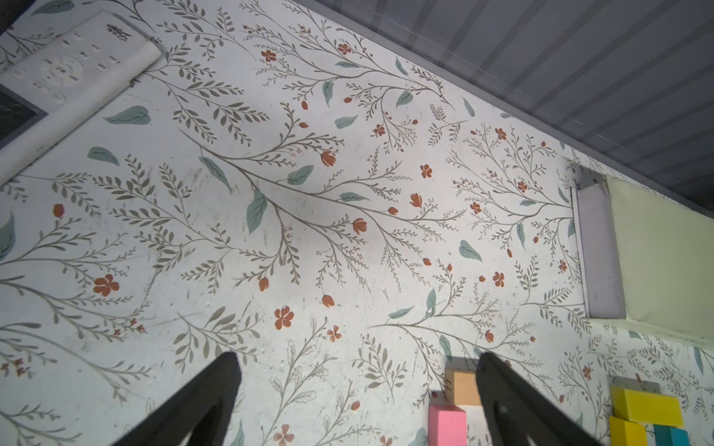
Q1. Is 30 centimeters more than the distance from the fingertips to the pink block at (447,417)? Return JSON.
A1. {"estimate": true}

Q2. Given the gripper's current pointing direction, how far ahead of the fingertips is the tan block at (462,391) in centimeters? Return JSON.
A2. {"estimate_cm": 7.3}

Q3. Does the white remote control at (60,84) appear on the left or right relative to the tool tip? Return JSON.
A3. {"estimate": "left"}

